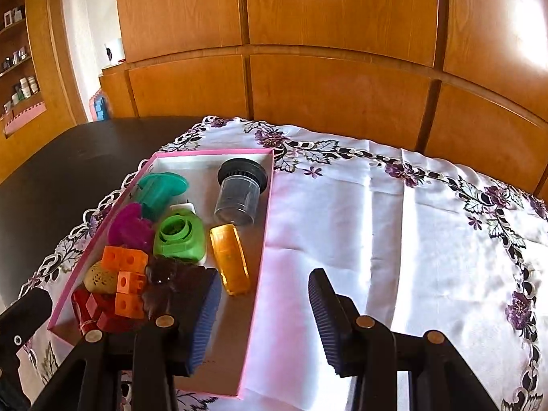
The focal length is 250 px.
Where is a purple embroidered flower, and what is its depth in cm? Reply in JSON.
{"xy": [268, 139], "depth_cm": 41.9}
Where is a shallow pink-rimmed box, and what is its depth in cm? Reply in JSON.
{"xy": [219, 374], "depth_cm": 15.2}
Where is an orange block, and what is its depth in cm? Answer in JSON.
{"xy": [130, 282], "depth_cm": 17.5}
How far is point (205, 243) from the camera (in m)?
0.220
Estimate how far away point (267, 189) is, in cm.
27.0
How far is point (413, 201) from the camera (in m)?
0.292
